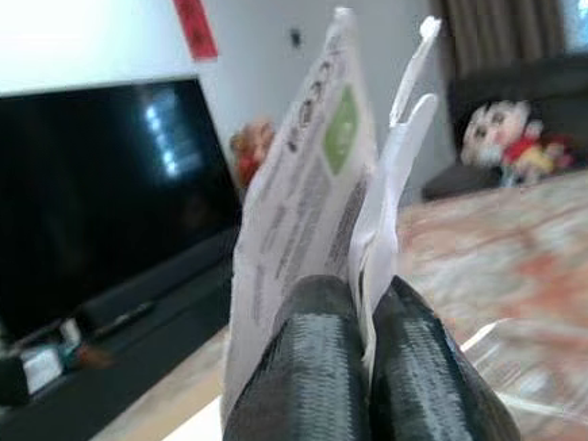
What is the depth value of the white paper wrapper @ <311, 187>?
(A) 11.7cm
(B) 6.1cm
A
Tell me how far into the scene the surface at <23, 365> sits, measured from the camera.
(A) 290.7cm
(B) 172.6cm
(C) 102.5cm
C
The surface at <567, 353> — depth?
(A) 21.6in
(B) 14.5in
B
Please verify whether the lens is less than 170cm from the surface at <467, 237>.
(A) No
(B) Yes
B
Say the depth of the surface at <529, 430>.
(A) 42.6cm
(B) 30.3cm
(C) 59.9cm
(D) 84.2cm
B
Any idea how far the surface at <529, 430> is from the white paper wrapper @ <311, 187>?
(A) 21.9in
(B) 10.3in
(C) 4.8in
B
